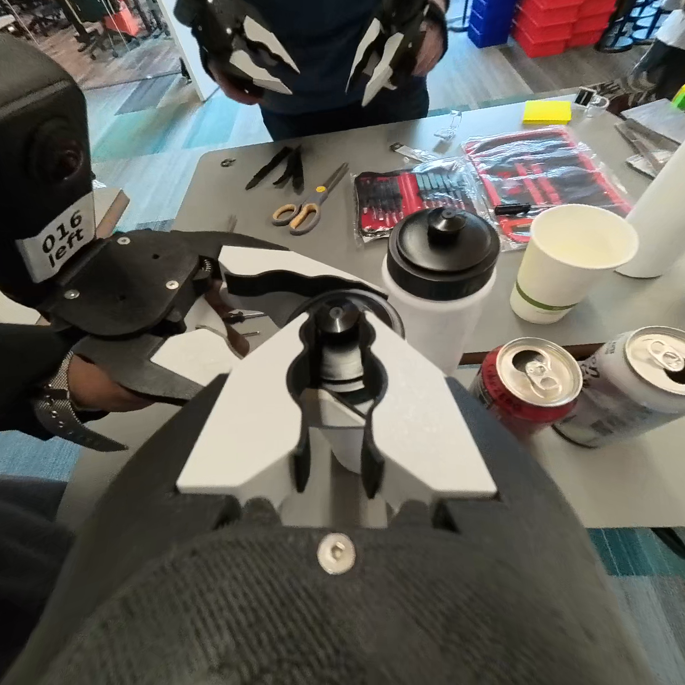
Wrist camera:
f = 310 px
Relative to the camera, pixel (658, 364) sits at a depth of 21.5 cm.
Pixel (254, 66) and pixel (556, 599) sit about 59.3 cm from each other.
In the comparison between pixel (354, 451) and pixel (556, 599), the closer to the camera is pixel (556, 599).
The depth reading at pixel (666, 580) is 82.6 cm.
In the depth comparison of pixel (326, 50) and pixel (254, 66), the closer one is pixel (254, 66).
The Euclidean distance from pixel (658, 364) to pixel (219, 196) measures 68.2 cm.
